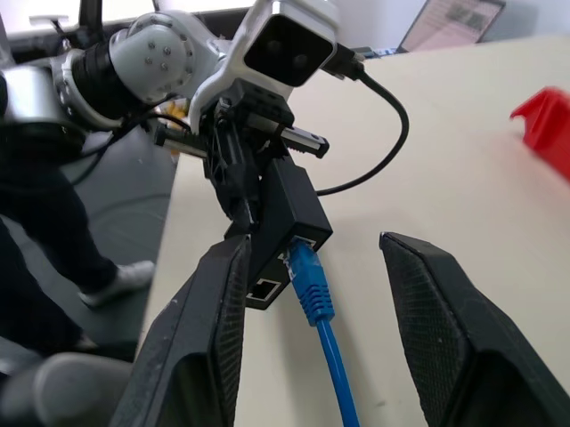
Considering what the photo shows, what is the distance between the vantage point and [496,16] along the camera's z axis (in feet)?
3.100

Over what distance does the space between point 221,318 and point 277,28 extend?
14.5cm

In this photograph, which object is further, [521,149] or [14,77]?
[521,149]

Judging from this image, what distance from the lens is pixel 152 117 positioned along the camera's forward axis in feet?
0.909

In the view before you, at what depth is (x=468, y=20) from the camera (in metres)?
1.039

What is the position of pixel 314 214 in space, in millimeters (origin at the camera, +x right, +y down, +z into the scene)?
(14, 1, 144)

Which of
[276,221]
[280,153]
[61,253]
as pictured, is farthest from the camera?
[61,253]

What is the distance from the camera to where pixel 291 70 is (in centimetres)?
18.6

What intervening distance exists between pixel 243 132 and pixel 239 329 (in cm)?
13.2

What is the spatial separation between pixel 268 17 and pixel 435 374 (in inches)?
6.16

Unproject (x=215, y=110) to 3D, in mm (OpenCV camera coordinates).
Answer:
(-35, -56, 191)

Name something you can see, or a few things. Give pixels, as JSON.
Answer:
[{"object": "blue Ethernet cable", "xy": [313, 282]}]

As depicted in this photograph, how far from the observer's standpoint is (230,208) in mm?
162

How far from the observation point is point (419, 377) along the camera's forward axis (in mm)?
78

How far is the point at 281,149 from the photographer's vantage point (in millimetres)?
203

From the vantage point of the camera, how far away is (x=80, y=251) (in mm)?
930

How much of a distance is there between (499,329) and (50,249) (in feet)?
3.421

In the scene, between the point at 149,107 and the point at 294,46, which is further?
the point at 149,107
